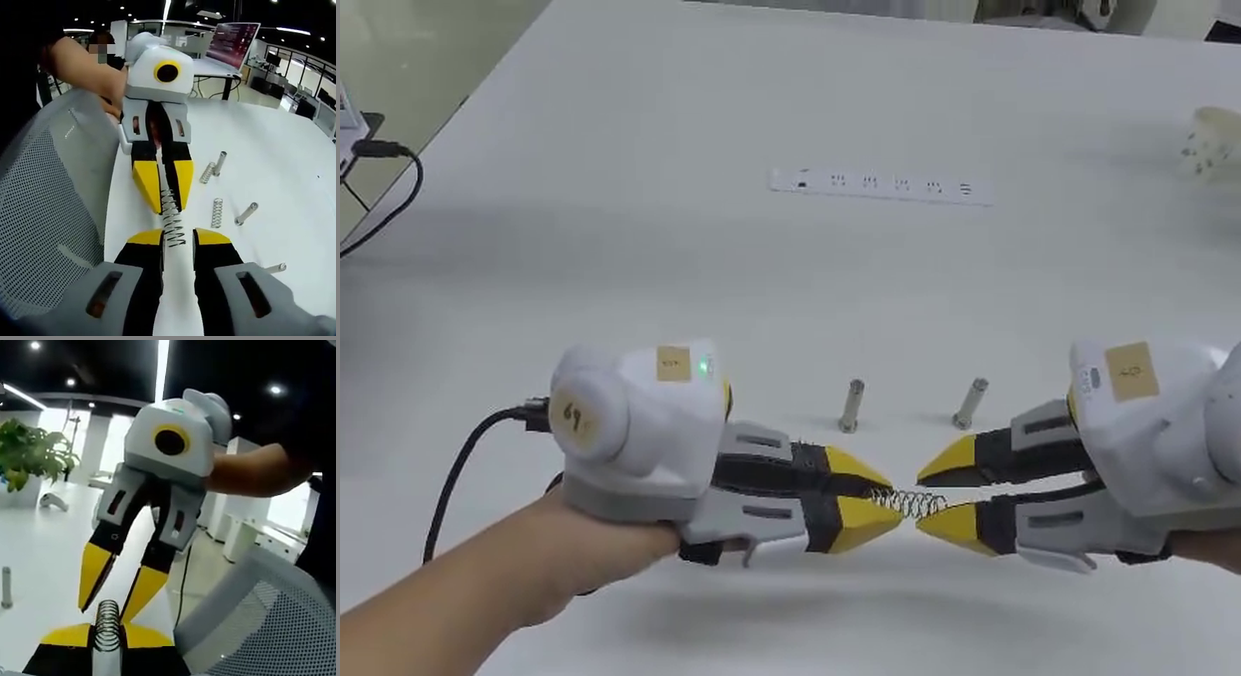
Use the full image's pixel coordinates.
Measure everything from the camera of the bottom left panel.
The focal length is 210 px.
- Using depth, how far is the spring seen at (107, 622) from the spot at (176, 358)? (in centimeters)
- roughly 371.5 centimeters
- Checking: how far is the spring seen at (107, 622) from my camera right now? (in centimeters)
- roughly 11.0 centimeters
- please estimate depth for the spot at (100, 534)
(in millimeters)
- roughly 150 millimeters
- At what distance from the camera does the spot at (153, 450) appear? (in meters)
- roughly 0.160 meters
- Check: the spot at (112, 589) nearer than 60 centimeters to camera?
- yes
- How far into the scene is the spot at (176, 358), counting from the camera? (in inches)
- roughly 111.4 inches
